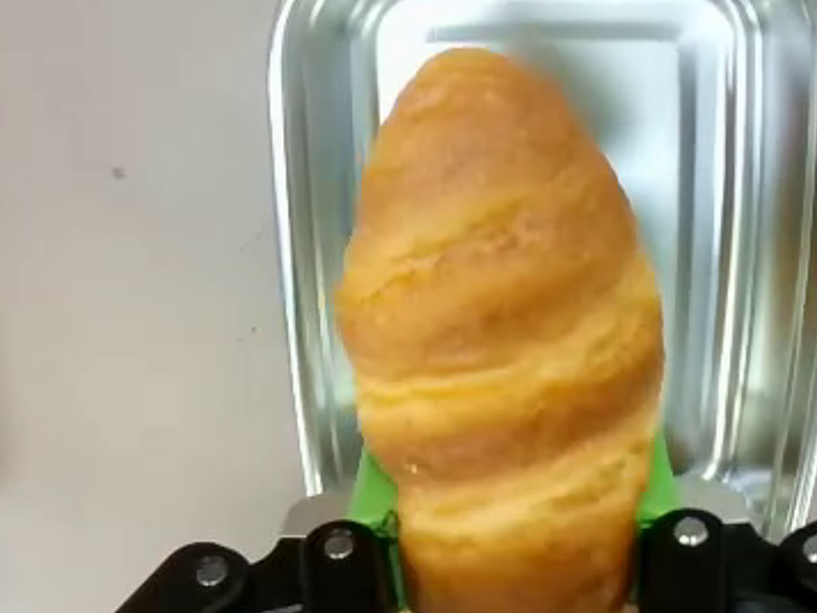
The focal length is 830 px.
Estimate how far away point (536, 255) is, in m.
0.105
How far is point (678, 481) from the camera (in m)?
0.121
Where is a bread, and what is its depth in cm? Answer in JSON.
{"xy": [500, 296], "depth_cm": 10.4}
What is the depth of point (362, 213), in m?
0.116
